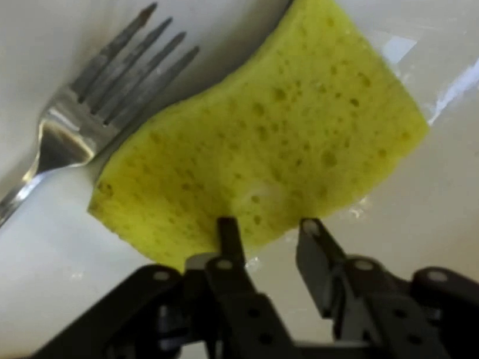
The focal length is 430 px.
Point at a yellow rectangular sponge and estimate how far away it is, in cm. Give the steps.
Location: (278, 124)
Edge pixels: (144, 255), (378, 53)
Apparent size = sqrt((378 - 144)**2 + (255 - 53)**2) = 309 px
Actual size ~ 11.3 cm
Depth = focal length * actual size / apparent size = 430 * 11.3 / 309 = 15.7 cm
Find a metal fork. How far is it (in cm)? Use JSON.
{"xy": [63, 143], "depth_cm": 17.0}
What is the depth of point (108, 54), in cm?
15.9
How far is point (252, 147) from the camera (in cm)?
15.9
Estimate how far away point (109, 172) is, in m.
0.16
